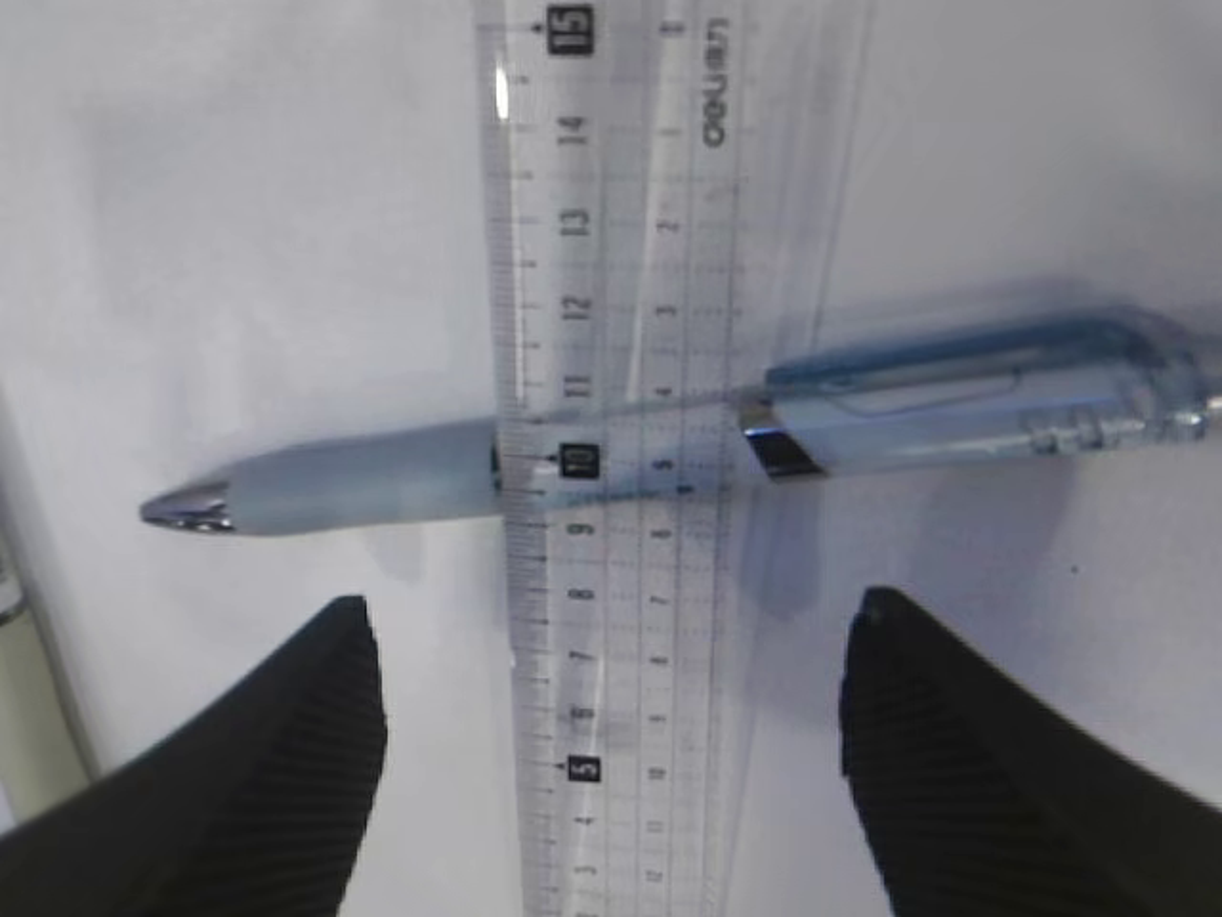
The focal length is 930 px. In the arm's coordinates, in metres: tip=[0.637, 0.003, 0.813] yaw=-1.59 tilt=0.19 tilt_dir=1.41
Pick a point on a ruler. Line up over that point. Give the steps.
Ruler: pixel (613, 381)
Going straight down, the gripper lands at: (617, 578)
Gap right in the picture ≈ -0.001 m
Gap up in the picture ≈ 0.029 m
Picture right, in the arm's axes = (cos(yaw), sin(yaw)) = (cos(-1.59), sin(-1.59)) = (-0.019, -1.000)
Picture up, in the arm's axes = (-sin(yaw), cos(yaw)) = (1.000, -0.019)
Move = gap right × picture right + gap up × picture up = -0.001 × (-0.019, -1.000) + 0.029 × (1.000, -0.019) = (0.029, 0.000) m
New position = tip + move = (0.637, 0.003) + (0.029, 0.000) = (0.666, 0.003) m
Distance to move = √(0.029² + 0.000²) = 0.029 m
Already lined up (within 0.02 m)? 0.029 ≥ 0.02, so no
